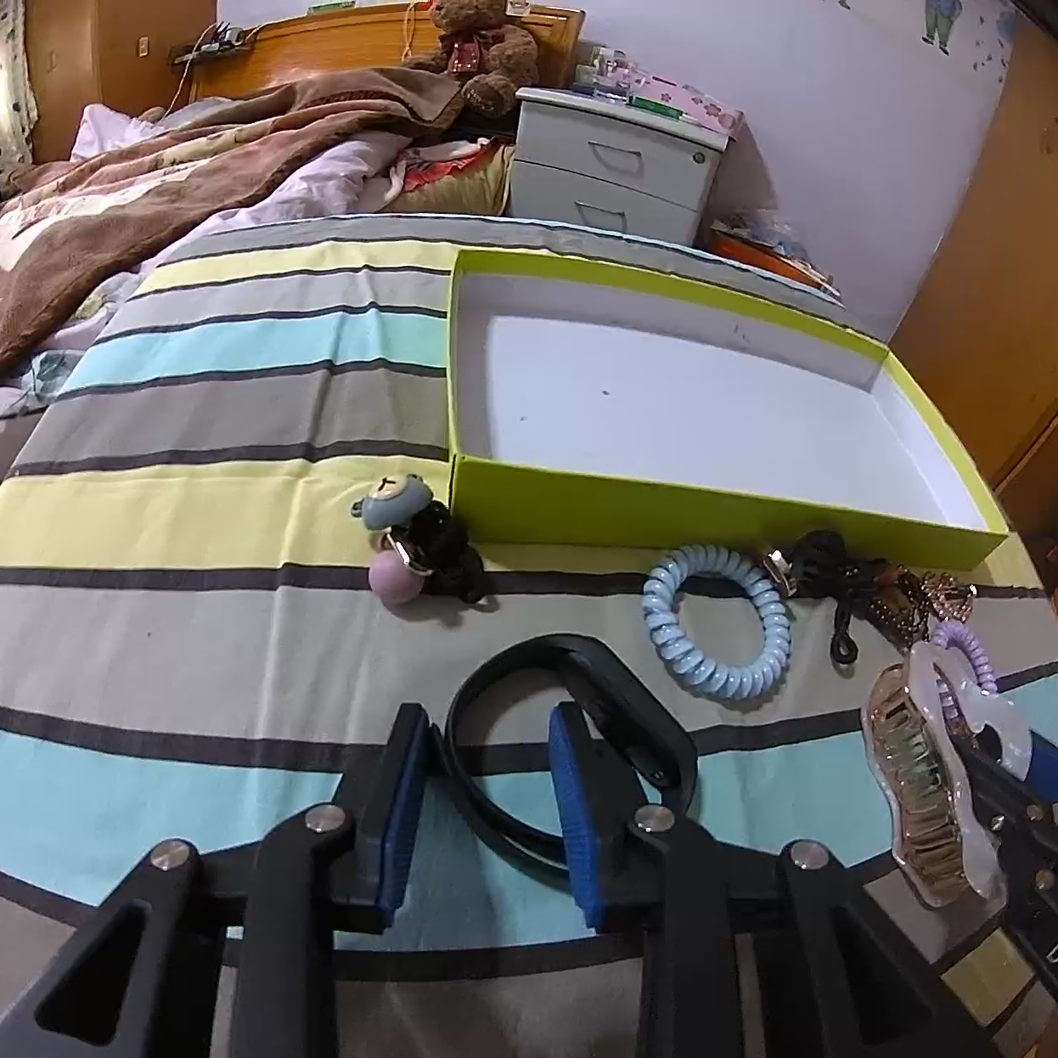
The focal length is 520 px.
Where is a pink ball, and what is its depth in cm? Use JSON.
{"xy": [392, 580], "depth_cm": 13.8}
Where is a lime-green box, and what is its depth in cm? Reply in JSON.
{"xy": [633, 408], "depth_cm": 20.2}
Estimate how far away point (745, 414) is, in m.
0.21
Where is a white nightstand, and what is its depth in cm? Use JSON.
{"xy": [590, 162], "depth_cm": 73.9}
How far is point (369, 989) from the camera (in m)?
0.09
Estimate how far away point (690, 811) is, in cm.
12.2
